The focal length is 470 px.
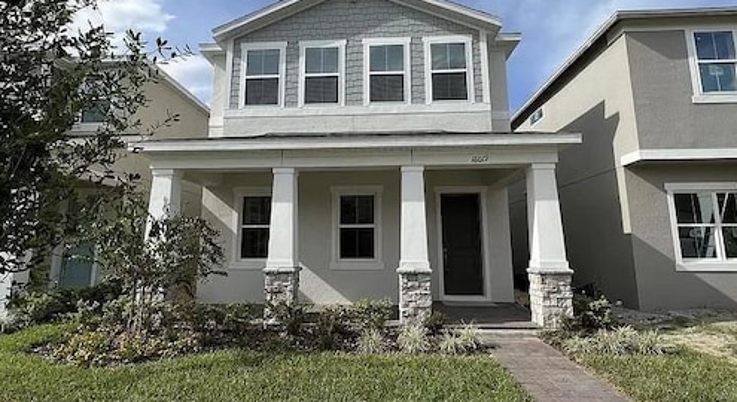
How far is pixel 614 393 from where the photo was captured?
16.9 ft

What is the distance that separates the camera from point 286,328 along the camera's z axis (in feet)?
24.0

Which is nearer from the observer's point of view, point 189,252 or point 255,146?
point 189,252

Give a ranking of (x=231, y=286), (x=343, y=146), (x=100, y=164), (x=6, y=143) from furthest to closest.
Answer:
(x=231, y=286) → (x=343, y=146) → (x=100, y=164) → (x=6, y=143)

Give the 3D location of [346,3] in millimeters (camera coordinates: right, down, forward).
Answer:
(-543, -4723, 11082)

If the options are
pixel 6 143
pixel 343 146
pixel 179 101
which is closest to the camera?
pixel 6 143

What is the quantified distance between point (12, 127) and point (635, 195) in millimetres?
10669

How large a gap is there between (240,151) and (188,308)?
3090 mm

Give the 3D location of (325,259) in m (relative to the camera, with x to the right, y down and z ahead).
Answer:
(-1.00, 1.34, 10.74)

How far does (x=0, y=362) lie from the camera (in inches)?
237

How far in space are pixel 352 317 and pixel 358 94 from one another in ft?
17.2

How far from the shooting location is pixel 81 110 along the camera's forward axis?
2.55 metres

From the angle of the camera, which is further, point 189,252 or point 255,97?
point 255,97

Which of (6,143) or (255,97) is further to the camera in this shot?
(255,97)

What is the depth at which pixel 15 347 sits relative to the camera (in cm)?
683

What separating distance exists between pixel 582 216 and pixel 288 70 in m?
8.13

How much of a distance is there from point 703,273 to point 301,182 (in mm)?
8681

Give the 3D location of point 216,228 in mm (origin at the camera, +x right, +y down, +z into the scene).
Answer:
(-3563, 638, 10905)

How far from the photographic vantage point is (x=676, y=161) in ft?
31.9

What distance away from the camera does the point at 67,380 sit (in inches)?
211

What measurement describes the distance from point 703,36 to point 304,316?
33.5ft

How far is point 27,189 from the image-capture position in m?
2.34

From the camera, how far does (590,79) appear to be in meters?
11.9
